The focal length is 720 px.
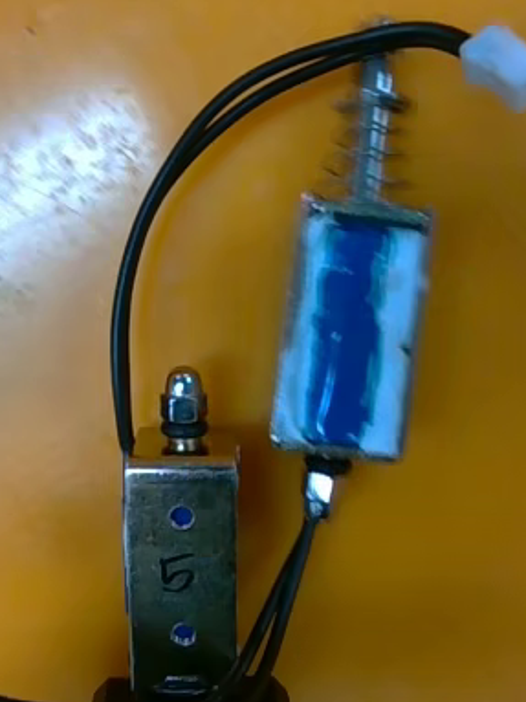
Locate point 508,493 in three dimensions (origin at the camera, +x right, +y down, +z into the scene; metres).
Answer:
(0.033, 0.019, 0.101)

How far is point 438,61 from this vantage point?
93 millimetres

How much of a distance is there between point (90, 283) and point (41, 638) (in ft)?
0.172

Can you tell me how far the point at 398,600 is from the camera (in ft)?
0.335

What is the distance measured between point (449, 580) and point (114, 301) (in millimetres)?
60

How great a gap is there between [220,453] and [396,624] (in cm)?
3.8

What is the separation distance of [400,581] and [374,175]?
5.5 cm

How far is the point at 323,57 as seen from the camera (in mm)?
92

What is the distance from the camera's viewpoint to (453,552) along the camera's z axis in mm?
101

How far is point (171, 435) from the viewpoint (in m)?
0.090

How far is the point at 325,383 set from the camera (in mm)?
84

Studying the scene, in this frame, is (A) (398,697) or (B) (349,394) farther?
(A) (398,697)

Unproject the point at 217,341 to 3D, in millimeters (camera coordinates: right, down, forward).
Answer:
(-6, -1, 97)

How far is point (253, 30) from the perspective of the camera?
9.1 centimetres

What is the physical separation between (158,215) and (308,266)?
23mm

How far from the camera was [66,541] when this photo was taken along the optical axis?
0.100m

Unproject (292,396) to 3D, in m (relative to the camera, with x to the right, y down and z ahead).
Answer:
(0.003, 0.005, 0.085)

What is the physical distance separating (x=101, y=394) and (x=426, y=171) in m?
0.052

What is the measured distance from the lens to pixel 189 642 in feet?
0.293
